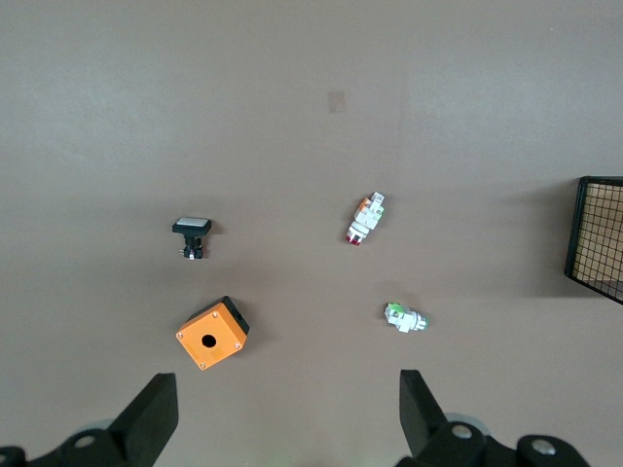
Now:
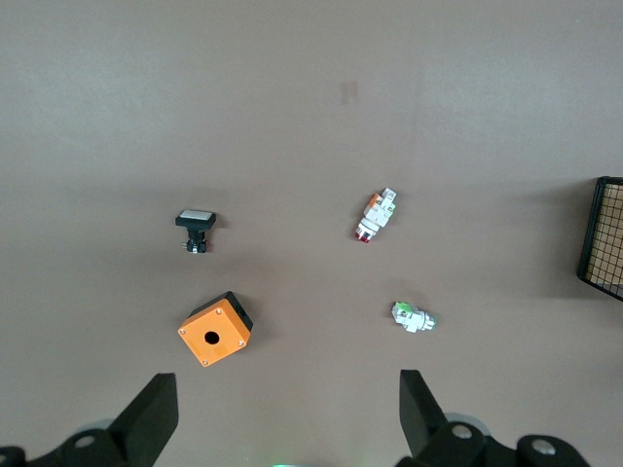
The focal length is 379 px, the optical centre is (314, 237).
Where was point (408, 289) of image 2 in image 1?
[400, 290]
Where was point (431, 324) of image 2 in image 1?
[423, 324]
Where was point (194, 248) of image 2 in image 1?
[190, 254]
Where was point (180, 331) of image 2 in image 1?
[178, 335]
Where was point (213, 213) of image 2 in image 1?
[209, 220]
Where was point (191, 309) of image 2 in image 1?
[188, 314]
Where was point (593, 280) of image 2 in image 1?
[579, 277]
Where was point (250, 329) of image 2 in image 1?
[247, 332]
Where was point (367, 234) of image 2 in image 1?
[357, 237]
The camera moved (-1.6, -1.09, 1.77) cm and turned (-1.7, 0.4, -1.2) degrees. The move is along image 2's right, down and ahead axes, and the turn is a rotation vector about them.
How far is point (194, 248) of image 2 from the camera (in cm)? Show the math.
Match in image 1: (190, 254)
Lens distortion: small
Corrected for the turn = (190, 254) rotated by (1.7, -0.4, 1.2) degrees = (187, 240)
Shift in y = 240 - 248 = -8 px, too small to triangulate
Depth ≈ 55.8 cm
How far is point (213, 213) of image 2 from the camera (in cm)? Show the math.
Match in image 1: (209, 220)
Lens distortion: small
Corrected for the turn = (209, 220) rotated by (1.7, -0.4, 1.2) degrees = (206, 206)
Shift in x = 206 - 213 = -7 px, too small to triangulate
Depth ≈ 56.0 cm
